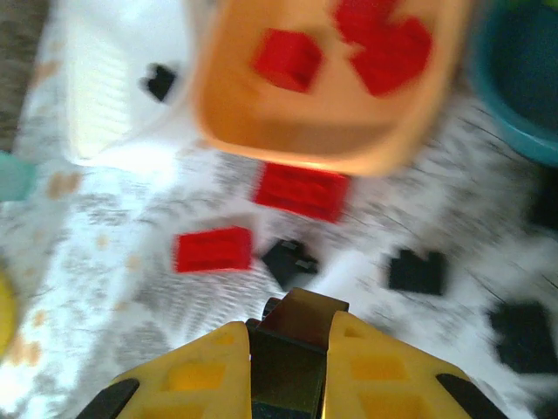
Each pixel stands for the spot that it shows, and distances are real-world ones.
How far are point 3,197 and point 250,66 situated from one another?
0.399 meters

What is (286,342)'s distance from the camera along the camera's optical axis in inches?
3.04

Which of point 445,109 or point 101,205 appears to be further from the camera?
point 101,205

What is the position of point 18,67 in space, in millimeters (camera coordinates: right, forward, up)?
(-456, 584, 245)

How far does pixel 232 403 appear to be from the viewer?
55 millimetres

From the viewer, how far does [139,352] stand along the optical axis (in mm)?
305

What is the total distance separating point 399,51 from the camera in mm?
211

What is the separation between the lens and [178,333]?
0.288m

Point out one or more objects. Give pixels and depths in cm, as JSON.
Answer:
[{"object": "black lego", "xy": [295, 371], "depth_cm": 7.8}]

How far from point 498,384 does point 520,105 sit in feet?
0.503

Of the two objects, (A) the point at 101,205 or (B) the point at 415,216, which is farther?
(A) the point at 101,205

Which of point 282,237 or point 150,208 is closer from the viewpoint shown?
point 282,237

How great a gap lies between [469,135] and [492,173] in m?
0.027

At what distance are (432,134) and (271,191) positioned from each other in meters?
0.113

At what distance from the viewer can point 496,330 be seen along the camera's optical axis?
158 millimetres

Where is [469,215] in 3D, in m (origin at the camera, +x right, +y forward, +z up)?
(0.110, 0.198, -0.003)

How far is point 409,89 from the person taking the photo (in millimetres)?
225

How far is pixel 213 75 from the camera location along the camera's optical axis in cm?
24.4
